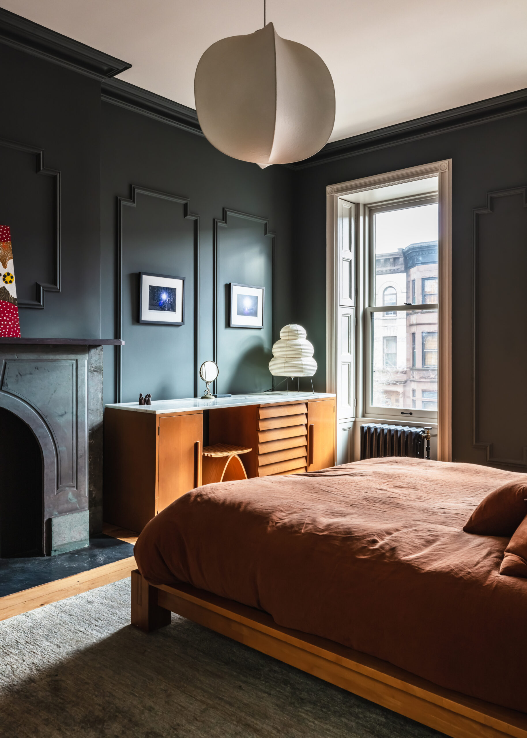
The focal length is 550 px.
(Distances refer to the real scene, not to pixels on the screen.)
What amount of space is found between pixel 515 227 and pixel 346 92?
152 centimetres

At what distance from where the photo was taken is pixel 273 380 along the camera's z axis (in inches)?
195

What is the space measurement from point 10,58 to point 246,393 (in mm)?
2784

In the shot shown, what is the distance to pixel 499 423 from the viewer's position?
156 inches

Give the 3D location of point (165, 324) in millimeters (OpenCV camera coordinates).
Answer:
(-703, -323, 3984)

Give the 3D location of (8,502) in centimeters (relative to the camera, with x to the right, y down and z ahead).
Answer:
(-142, 74, 308)

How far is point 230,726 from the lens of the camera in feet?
5.18

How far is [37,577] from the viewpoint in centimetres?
271

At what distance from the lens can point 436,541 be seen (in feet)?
5.31

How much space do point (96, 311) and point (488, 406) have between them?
280 cm

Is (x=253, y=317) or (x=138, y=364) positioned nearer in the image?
(x=138, y=364)

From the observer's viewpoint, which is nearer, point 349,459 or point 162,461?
point 162,461

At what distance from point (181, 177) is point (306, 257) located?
1.44 metres

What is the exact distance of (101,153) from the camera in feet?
11.9

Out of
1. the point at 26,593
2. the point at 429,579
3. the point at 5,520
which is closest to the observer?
the point at 429,579

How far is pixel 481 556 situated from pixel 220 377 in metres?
3.11

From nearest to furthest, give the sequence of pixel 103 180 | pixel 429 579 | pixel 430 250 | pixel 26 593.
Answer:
1. pixel 429 579
2. pixel 26 593
3. pixel 103 180
4. pixel 430 250

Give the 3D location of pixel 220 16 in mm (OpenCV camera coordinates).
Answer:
(-227, -1887, 2957)

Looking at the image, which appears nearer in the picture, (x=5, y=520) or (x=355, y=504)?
(x=355, y=504)

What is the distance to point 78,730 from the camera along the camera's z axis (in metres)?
1.55

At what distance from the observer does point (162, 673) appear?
1834 mm

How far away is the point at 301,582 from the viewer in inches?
63.1

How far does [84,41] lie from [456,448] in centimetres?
365
